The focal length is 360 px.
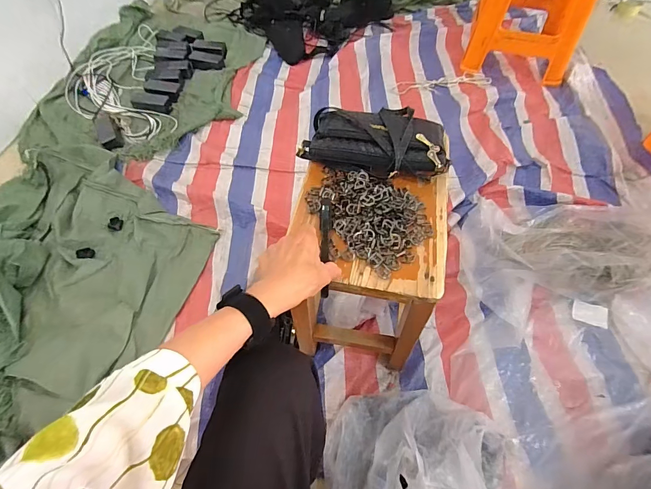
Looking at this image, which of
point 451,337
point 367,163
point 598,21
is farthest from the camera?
point 598,21

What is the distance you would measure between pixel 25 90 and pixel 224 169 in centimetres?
77.7

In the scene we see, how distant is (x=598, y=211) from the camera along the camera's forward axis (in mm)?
898

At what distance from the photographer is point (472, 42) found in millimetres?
1360

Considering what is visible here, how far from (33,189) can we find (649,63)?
7.111ft

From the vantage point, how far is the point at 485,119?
123.1cm

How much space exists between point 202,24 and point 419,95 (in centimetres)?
102.6

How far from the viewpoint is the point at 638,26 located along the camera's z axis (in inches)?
62.03

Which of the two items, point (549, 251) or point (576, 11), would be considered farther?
point (576, 11)

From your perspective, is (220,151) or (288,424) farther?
(220,151)

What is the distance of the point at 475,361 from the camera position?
2.610 ft

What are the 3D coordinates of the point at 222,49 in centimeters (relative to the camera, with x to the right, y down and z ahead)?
(-41.4, -78.6, 143.9)

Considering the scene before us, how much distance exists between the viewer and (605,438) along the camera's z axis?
696 mm

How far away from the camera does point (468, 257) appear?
882 millimetres

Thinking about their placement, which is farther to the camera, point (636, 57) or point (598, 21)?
point (598, 21)

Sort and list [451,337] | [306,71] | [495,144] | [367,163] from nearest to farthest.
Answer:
[367,163] → [451,337] → [495,144] → [306,71]

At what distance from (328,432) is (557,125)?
1.192 m

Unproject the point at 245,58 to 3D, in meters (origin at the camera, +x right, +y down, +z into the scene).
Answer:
(-0.317, -0.737, 1.413)

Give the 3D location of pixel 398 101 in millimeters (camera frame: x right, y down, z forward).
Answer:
(268, -526, 1314)

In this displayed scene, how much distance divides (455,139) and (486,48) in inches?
16.97

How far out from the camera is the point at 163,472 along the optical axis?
0.788 ft

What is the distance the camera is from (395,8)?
1.576 metres

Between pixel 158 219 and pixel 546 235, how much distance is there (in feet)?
3.334
